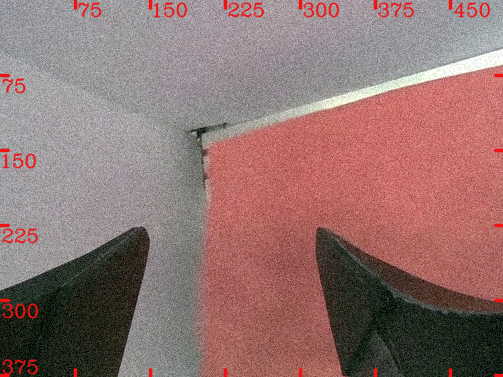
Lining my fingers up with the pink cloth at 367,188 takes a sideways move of 106 mm to the right.
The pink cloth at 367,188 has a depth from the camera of 264 mm.
